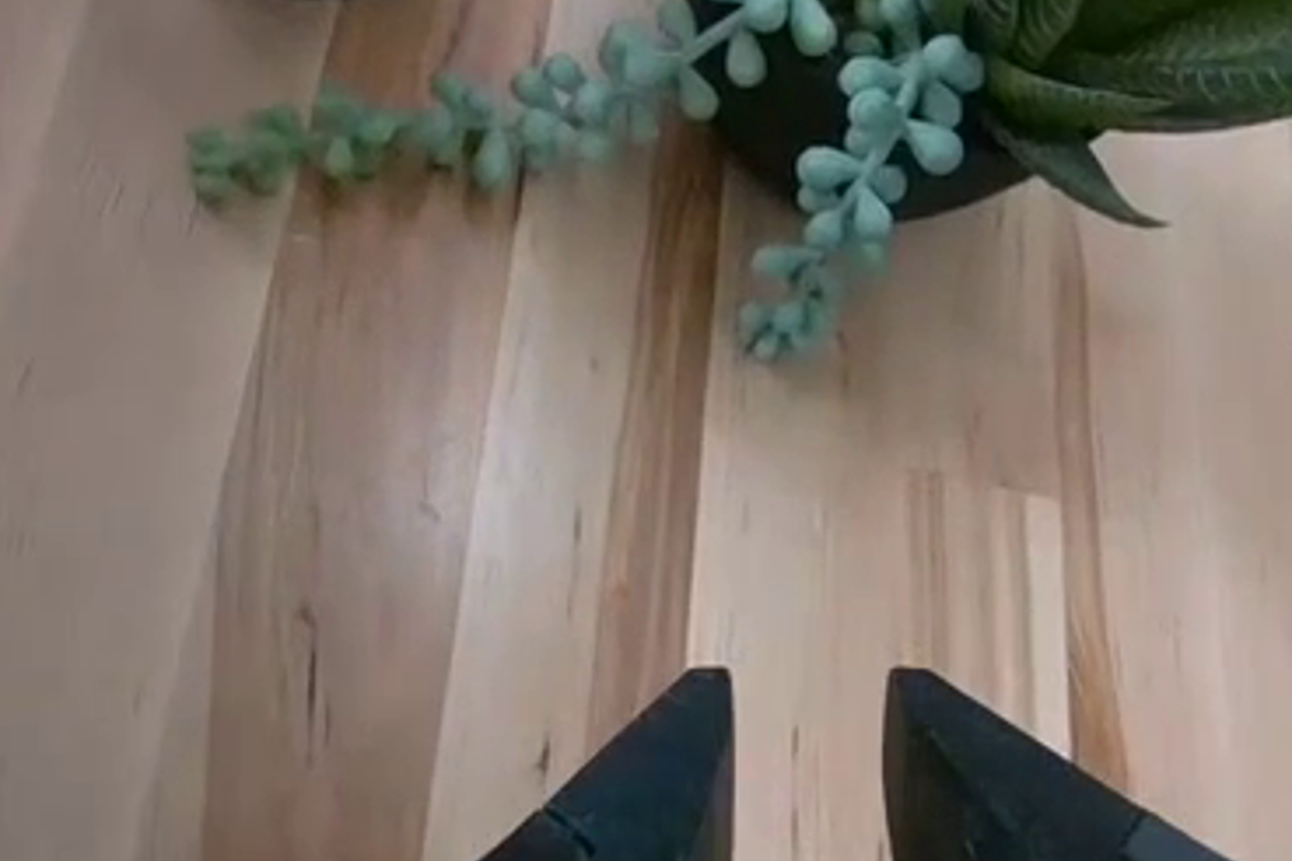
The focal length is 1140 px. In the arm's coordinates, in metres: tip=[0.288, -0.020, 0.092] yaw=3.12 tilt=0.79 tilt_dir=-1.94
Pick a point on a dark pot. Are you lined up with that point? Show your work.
Dark pot: pixel (775, 117)
Where the gripper would land, going straight down: (586, 841)
Offset right in the image ~ 0.024 m
Offset up in the image ~ 0.136 m
Image right, in the arm's axes = (cos(yaw), sin(yaw)) = (cos(3.12), sin(3.12)) = (-1.000, 0.022)
Image up, in the arm's axes = (-sin(yaw), cos(yaw)) = (-0.022, -1.000)
Move = offset right * image right + offset up * image up = 0.024 * (-1.000, 0.022) + 0.136 * (-0.022, -1.000) = (-0.027, -0.135) m
Target = tip + move = (0.288, -0.020) + (-0.027, -0.135) = (0.261, -0.155) m
Distance to move = sqrt((-0.027)**2 + (-0.135)**2) = 0.138 m
Lined up (within 0.02 m)? 0.138 >= 0.02, so no
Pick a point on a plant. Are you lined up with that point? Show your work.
Plant: pixel (1150, 26)
Where the gripper would land, going straight down: (586, 841)
Offset right in the image ~ 0.070 m
Offset up in the image ~ 0.125 m
Image right, in the arm's axes = (cos(yaw), sin(yaw)) = (cos(3.12), sin(3.12)) = (-1.000, 0.022)
Image up, in the arm's axes = (-sin(yaw), cos(yaw)) = (-0.022, -1.000)
Move = offset right * image right + offset up * image up = 0.070 * (-1.000, 0.022) + 0.125 * (-0.022, -1.000) = (-0.073, -0.123) m
Target = tip + move = (0.288, -0.020) + (-0.073, -0.123) = (0.215, -0.143) m
Distance to move = sqrt((-0.073)**2 + (-0.123)**2) = 0.143 m
Lined up (within 0.02 m)? 0.143 >= 0.02, so no
